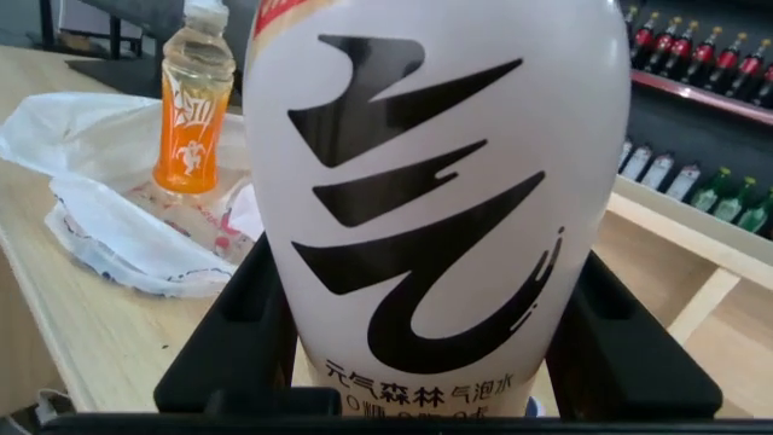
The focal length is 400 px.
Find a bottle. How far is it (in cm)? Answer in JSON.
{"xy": [436, 207], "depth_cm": 6.0}
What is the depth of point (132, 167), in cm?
46.1
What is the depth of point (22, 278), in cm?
30.4
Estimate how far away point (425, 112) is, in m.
0.055
